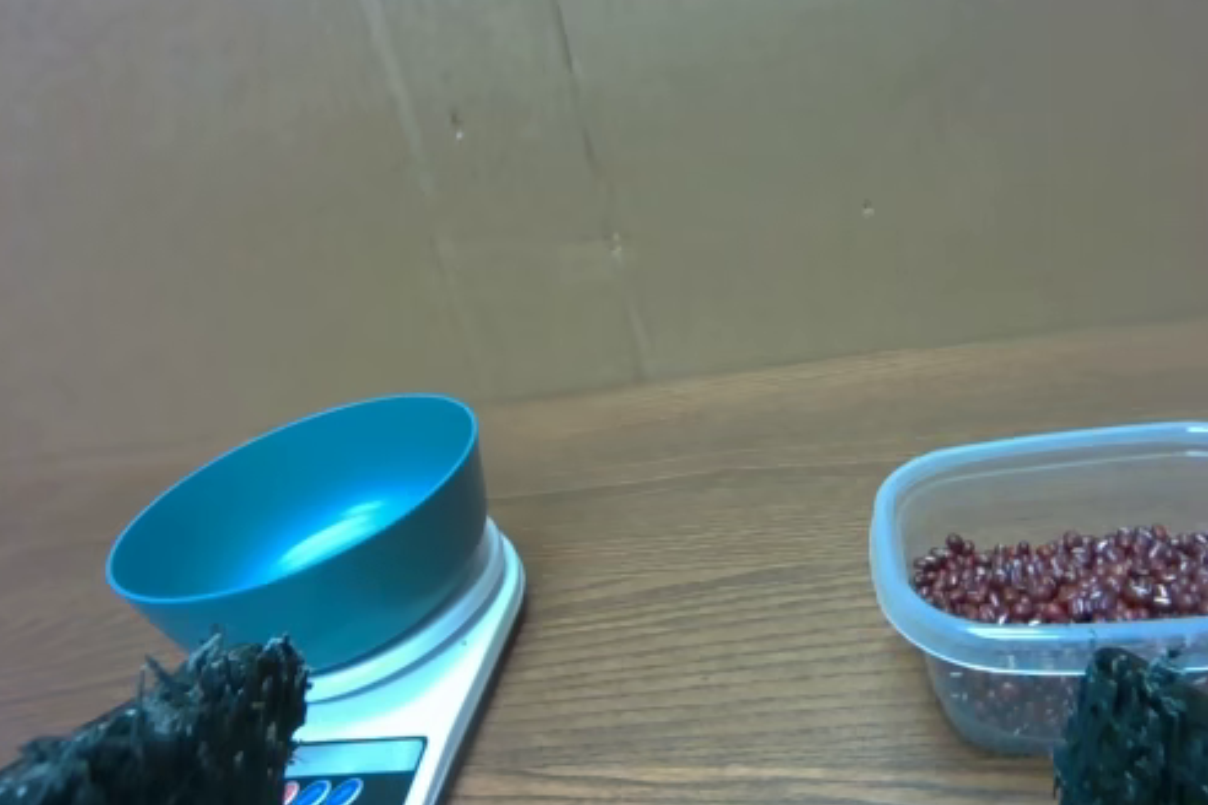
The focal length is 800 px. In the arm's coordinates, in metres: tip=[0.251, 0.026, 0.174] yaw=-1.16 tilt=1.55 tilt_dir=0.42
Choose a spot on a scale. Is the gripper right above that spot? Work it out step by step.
Scale: pixel (396, 703)
Spot straight below the gripper: below the picture
Gap right in the picture ≈ -0.163 m
Gap up in the picture ≈ 0.178 m
Picture right, in the arm's axes = (cos(yaw), sin(yaw)) = (cos(-1.16), sin(-1.16)) = (0.399, -0.917)
Picture up, in the arm's axes = (-sin(yaw), cos(yaw)) = (0.917, 0.399)
Move = gap right × picture right + gap up × picture up = -0.163 × (0.399, -0.917) + 0.178 × (0.917, 0.399) = (0.098, 0.220) m
New position = tip + move = (0.251, 0.026) + (0.098, 0.220) = (0.349, 0.246) m
Distance to move = √(0.098² + 0.220²) = 0.241 m
Lined up (within 0.02 m)? 0.241 ≥ 0.02, so no
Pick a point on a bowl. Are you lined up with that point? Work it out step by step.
Bowl: pixel (310, 492)
Spot straight below the gripper: below the picture
Gap right in the picture ≈ -0.242 m
Gap up in the picture ≈ 0.299 m
Picture right, in the arm's axes = (cos(yaw), sin(yaw)) = (cos(-1.16), sin(-1.16)) = (0.399, -0.917)
Picture up, in the arm's axes = (-sin(yaw), cos(yaw)) = (0.917, 0.399)
Move = gap right × picture right + gap up × picture up = -0.242 × (0.399, -0.917) + 0.299 × (0.917, 0.399) = (0.178, 0.341) m
New position = tip + move = (0.251, 0.026) + (0.178, 0.341) = (0.429, 0.367) m
Distance to move = √(0.178² + 0.341²) = 0.385 m
Lined up (within 0.02 m)? 0.385 ≥ 0.02, so no
